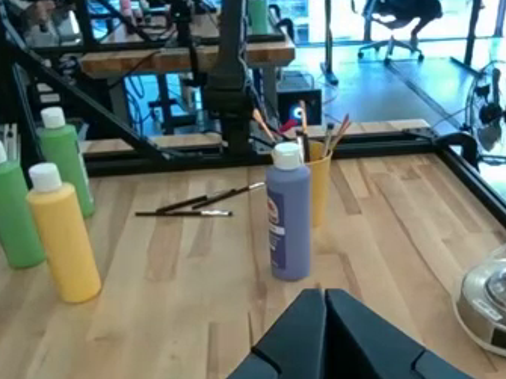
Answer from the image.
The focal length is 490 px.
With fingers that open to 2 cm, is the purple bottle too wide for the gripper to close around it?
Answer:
Yes.
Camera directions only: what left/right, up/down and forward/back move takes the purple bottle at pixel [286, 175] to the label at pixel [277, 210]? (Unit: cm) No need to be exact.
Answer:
Left by 1 cm, down by 4 cm, forward by 2 cm.
